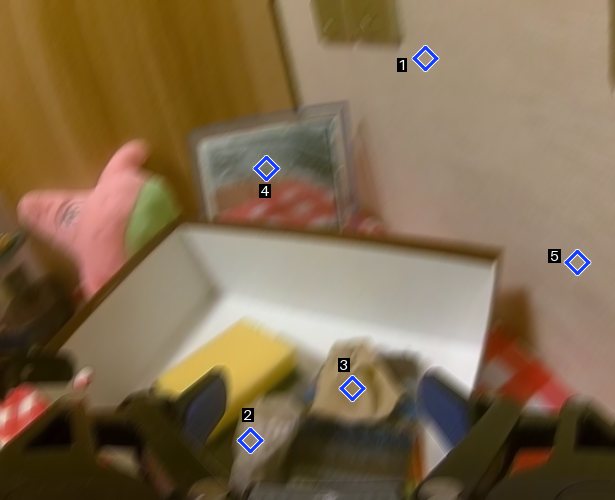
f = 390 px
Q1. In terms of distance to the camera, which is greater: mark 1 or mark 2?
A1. mark 1

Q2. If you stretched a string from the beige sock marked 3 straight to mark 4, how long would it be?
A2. 12.1 inches

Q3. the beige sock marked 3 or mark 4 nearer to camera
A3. the beige sock marked 3

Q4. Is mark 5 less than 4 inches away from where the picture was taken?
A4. no

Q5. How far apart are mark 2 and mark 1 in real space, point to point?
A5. 13.1 inches

